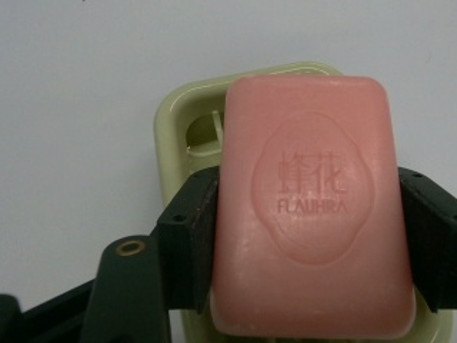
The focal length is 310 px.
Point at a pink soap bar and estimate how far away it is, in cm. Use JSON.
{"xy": [312, 279], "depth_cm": 7.5}
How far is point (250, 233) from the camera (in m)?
0.079
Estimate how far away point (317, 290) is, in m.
0.075
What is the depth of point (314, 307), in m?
0.074
